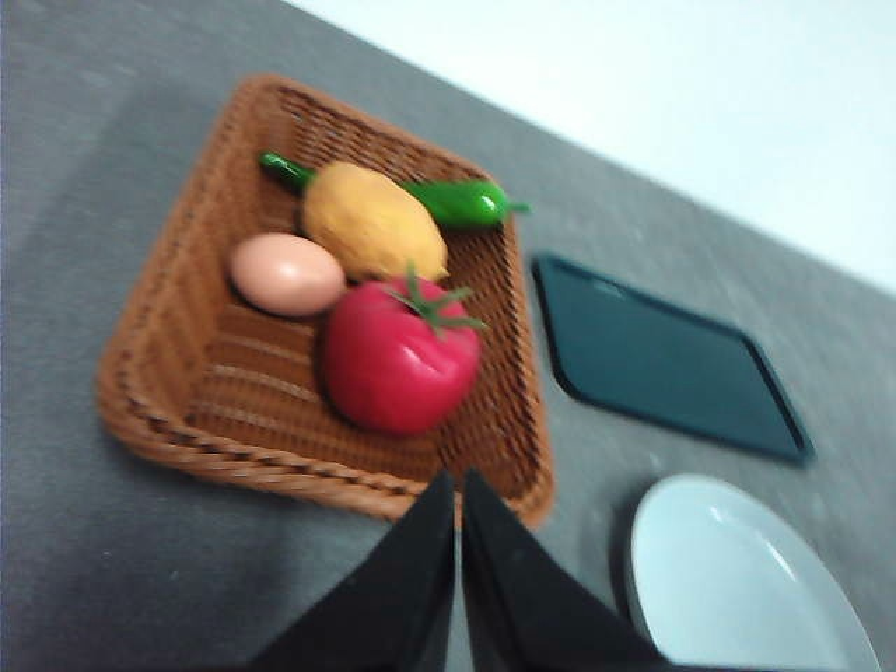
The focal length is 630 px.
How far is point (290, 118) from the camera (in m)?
0.42
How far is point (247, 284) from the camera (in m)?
0.33
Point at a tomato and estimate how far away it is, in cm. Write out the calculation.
Pixel: (399, 339)
Endpoints: (383, 432), (417, 277)
Size in pixels = √((417 - 383)² + (432 - 277)²) = 159 px
Real size ≈ 7.8 cm
Distance from the camera = focal length · real size / size in pixels = 630 · 7.8 / 159 = 30.9 cm
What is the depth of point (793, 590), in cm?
42.6
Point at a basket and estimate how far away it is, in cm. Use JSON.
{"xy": [206, 381], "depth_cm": 30.3}
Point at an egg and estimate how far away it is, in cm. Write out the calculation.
Pixel: (284, 273)
Endpoints: (275, 312), (299, 237)
Size in pixels = √((299 - 275)² + (312 - 237)²) = 79 px
Real size ≈ 4.1 cm
Distance from the camera = focal length · real size / size in pixels = 630 · 4.1 / 79 = 32.7 cm
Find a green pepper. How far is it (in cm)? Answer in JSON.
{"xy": [473, 203], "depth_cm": 41.6}
